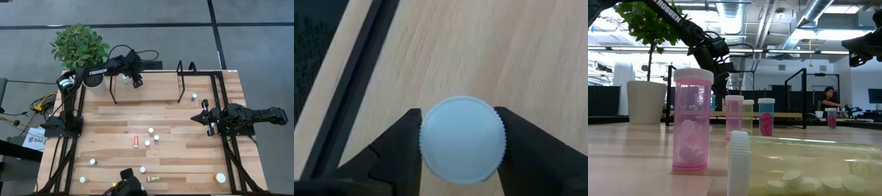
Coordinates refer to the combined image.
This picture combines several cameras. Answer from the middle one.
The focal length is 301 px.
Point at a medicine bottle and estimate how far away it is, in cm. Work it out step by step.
Pixel: (463, 139)
Endpoints: (462, 95), (462, 184)
Size in pixels = 184 - 95 = 89 px
Physical size: about 2.5 cm
Distance = focal length * physical size / size in pixels = 301 * 2.5 / 89 = 8.5 cm
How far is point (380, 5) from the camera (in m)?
0.187
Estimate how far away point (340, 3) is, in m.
0.531
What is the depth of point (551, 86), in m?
0.153
